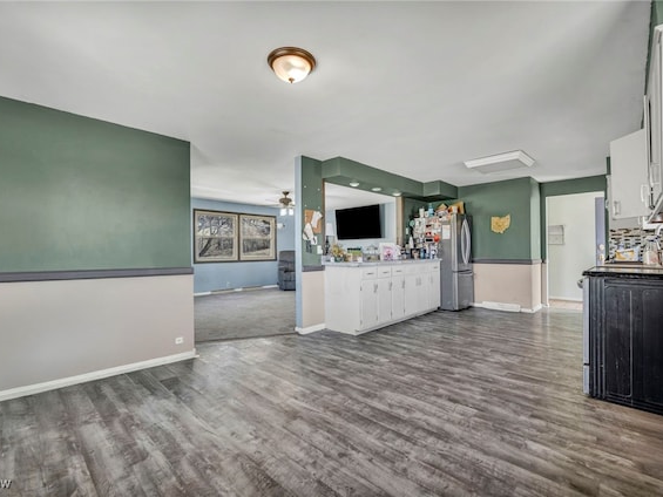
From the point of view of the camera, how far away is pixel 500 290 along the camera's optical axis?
642 cm

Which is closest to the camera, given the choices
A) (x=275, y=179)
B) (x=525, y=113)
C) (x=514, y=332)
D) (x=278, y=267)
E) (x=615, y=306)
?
(x=615, y=306)

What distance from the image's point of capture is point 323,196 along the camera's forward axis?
4905 millimetres

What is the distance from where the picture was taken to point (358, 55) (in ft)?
7.26

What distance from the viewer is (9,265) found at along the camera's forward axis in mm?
2617

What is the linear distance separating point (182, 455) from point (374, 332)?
314 centimetres

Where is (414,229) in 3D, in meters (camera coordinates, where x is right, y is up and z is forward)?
(1.74, 0.41, 6.78)

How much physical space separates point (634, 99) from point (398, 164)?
8.84ft

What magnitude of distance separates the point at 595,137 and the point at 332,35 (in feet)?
12.4

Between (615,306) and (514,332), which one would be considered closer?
(615,306)

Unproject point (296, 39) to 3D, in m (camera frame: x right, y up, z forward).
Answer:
(-0.23, 1.34, 2.03)

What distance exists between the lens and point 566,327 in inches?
191

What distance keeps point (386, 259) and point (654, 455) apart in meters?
3.89

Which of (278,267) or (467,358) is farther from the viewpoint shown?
(278,267)

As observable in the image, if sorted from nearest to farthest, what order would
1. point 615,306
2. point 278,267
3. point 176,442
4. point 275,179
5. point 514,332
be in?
1. point 176,442
2. point 615,306
3. point 514,332
4. point 275,179
5. point 278,267

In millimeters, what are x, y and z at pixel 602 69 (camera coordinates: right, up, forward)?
(2047, 1355, 2487)

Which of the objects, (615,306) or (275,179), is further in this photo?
(275,179)

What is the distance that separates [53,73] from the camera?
2.32 m

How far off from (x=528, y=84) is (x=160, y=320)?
414 centimetres

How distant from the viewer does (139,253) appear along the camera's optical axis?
330 centimetres

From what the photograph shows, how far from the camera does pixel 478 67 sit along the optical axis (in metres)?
2.39

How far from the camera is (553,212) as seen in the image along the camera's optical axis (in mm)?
7539

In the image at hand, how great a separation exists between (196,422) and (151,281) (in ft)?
5.85
